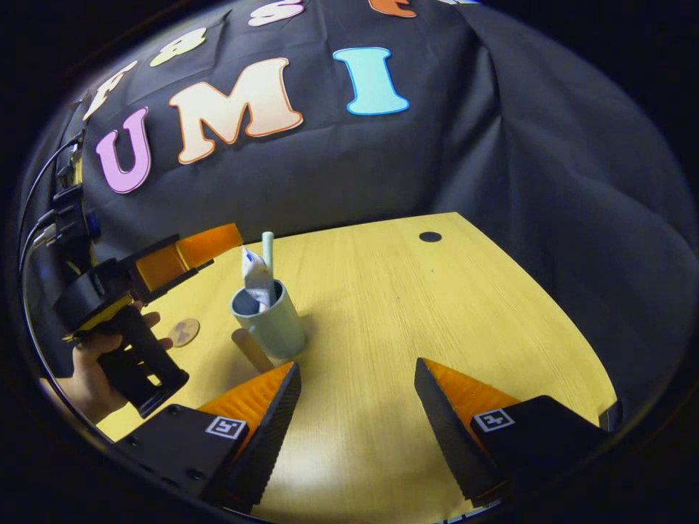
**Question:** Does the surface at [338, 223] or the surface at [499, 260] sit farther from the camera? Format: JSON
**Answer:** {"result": "surface at [338, 223]"}

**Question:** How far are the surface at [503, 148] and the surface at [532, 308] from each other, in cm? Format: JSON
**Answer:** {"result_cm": 58.4}

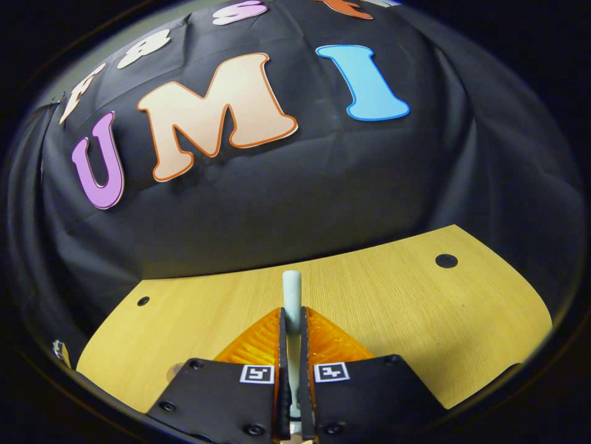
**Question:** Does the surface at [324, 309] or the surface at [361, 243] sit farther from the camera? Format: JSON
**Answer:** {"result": "surface at [361, 243]"}

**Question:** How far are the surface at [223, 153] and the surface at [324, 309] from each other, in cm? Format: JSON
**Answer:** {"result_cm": 42.4}

